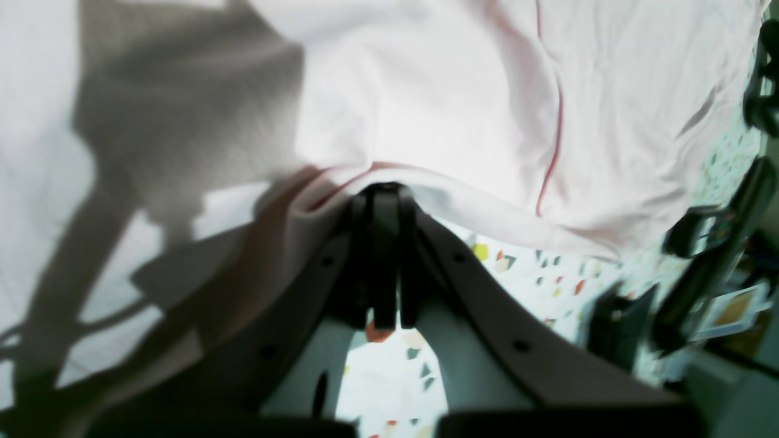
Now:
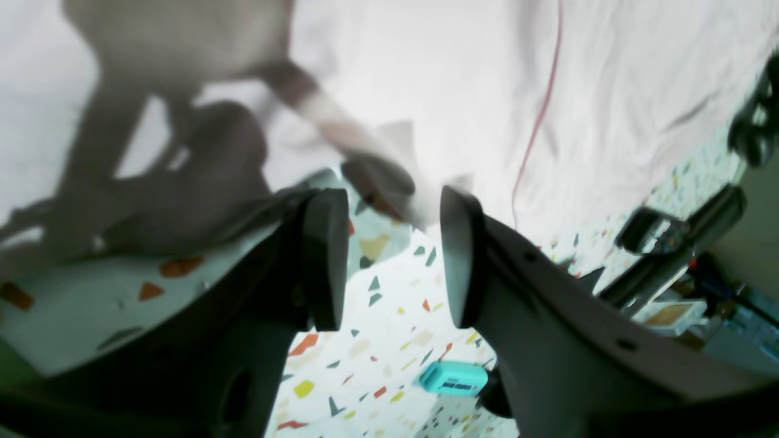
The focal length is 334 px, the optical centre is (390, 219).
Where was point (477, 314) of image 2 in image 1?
on the gripper
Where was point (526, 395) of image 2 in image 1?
on the gripper
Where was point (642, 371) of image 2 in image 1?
on the gripper
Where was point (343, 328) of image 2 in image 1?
[429, 416]
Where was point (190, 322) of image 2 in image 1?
on the gripper
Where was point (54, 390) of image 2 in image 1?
on the gripper
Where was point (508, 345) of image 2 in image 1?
on the gripper
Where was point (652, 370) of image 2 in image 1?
on the gripper
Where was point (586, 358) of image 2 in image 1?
on the gripper
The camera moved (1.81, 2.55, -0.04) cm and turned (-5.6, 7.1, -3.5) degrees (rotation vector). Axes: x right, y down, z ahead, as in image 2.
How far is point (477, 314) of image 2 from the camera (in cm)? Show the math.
Same point in image 1: it moves with the camera, so can't triangulate
Depth ≈ 9.1 cm
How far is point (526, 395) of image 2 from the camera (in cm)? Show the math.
Same point in image 1: it moves with the camera, so can't triangulate
Depth ≈ 7.4 cm
